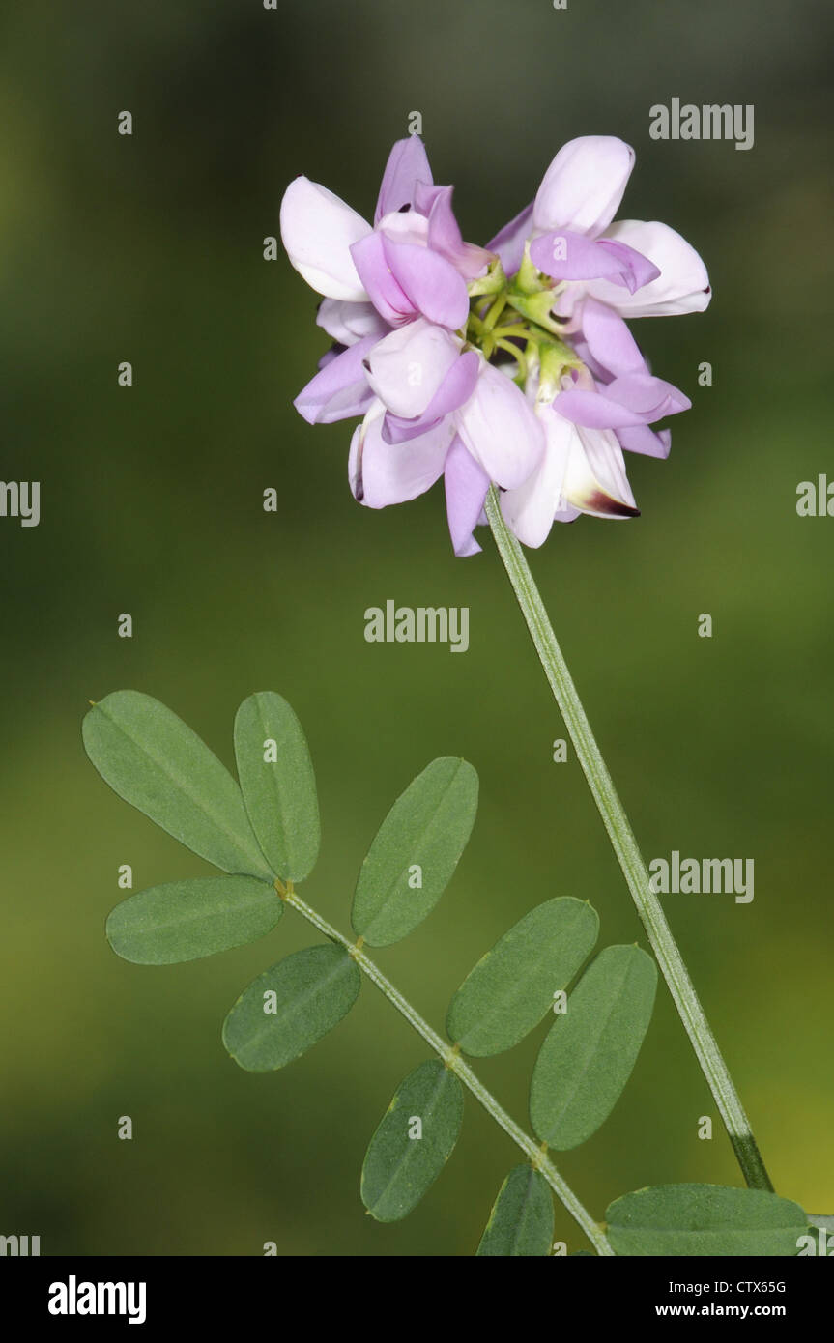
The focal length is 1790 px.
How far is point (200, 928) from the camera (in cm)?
13.1
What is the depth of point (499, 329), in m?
0.12
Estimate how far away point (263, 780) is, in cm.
13.4
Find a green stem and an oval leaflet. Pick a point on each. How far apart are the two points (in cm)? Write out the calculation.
Green stem: at (626, 851), depth ≈ 11.9 cm
Oval leaflet: at (592, 1046), depth ≈ 13.1 cm
Difference across the image ≈ 1.5 cm
Depth difference = 13.1 − 11.9 = 1.2 cm
Total distance = √(difference across the image² + depth difference²) = √(1.5² + 1.2²) = 1.9 cm
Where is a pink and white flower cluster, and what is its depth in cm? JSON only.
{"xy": [495, 337], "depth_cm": 11.8}
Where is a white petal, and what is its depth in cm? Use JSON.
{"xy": [541, 485], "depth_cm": 12.0}
